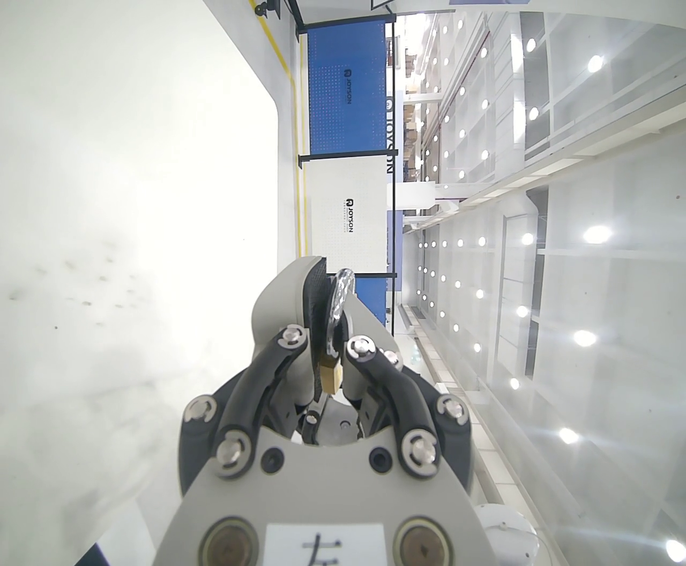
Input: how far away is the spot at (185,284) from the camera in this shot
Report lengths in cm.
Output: 32.6 centimeters.
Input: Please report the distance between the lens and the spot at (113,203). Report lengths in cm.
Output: 22.2 centimeters.
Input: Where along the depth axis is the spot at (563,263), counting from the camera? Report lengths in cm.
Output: 544.9 centimeters.
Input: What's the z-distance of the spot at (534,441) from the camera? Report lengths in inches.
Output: 227.6 inches.
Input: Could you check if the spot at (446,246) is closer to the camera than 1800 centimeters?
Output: Yes.
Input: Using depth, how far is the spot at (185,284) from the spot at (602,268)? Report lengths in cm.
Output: 692.6 centimeters.
